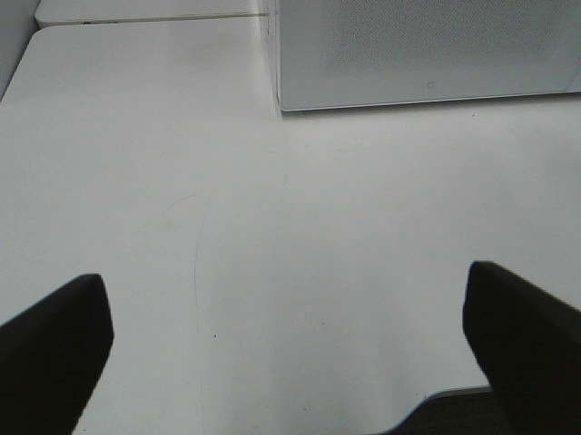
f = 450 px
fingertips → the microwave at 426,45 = 44 cm.
